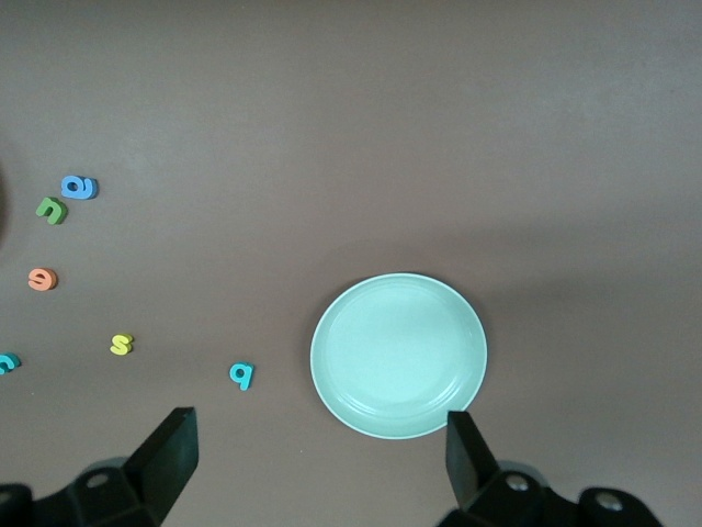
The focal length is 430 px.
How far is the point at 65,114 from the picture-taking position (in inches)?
17.40

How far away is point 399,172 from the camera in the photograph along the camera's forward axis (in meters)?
0.46

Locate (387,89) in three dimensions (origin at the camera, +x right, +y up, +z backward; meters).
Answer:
(0.035, 0.183, -0.440)

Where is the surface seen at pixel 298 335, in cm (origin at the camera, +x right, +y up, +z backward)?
(-6.4, -8.1, -49.3)

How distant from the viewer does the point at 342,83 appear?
43.9 centimetres

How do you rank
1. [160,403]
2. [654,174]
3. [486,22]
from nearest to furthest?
[486,22] → [654,174] → [160,403]

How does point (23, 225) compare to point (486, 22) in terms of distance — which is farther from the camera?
point (23, 225)

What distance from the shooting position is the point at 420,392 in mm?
504

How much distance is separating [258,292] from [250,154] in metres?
0.15

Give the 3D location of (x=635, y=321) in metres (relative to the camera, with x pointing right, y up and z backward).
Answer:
(0.330, -0.065, -0.493)

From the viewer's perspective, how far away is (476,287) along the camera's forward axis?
1.585 ft

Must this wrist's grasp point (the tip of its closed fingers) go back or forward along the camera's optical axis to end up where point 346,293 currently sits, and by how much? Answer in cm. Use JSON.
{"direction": "forward", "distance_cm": 29.2}

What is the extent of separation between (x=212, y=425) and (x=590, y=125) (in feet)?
1.81

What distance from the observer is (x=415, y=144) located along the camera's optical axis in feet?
1.48

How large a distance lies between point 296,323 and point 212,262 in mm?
117

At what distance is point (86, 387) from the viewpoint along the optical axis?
50.4cm

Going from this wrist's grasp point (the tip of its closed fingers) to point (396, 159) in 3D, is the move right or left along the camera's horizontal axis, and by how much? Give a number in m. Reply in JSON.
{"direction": "right", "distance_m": 0.057}

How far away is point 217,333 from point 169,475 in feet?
1.24

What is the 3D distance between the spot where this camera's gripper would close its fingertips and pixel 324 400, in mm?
329

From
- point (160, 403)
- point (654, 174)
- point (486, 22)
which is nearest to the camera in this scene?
point (486, 22)

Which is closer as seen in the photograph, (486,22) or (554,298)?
(486,22)

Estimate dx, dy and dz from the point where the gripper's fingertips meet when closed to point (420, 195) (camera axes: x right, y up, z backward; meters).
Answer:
(0.084, 0.135, -0.298)

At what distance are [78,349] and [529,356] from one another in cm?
53.1

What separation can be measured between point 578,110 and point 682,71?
0.11 metres

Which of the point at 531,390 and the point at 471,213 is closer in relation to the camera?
the point at 471,213

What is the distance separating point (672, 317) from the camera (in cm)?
49.2

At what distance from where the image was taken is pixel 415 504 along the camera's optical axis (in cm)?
54.0
